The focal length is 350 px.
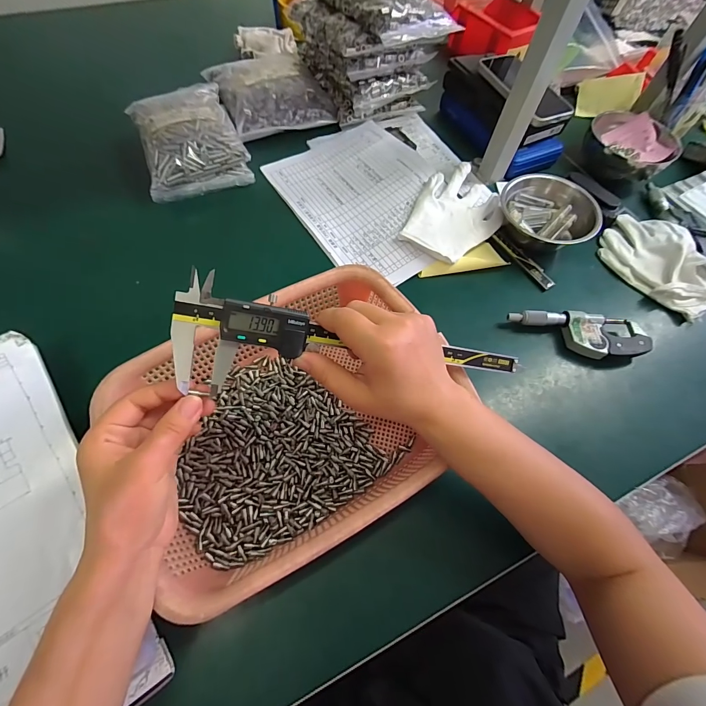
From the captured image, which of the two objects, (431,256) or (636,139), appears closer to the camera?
(431,256)

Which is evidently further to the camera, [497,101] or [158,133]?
[497,101]

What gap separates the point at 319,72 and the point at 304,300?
55.7cm

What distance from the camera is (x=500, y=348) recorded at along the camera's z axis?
42.0 cm

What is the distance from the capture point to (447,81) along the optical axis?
604mm

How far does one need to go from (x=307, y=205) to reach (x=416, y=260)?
188mm

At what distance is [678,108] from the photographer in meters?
0.559

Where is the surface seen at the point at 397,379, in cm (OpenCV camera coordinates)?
(2.9, 1.8, 23.0)

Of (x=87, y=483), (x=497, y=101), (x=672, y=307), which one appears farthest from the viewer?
(x=497, y=101)

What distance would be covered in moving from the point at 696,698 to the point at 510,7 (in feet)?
3.539

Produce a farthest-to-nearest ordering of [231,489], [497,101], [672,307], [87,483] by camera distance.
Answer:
[497,101] → [672,307] → [231,489] → [87,483]

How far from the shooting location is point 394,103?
61.1 cm

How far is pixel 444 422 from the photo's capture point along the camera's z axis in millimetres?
249

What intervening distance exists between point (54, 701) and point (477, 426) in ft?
0.969

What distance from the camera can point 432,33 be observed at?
1.751 ft

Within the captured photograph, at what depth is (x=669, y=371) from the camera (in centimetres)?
43.8

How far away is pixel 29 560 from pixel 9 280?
414 millimetres

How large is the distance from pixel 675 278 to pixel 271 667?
2.070ft

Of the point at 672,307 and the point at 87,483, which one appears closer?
the point at 87,483

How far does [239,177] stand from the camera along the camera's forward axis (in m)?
0.529

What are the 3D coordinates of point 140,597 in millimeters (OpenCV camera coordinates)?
(-131, 150, 214)

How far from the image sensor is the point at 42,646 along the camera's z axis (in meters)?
0.196

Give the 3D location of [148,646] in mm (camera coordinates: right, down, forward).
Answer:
(-157, 225, 268)
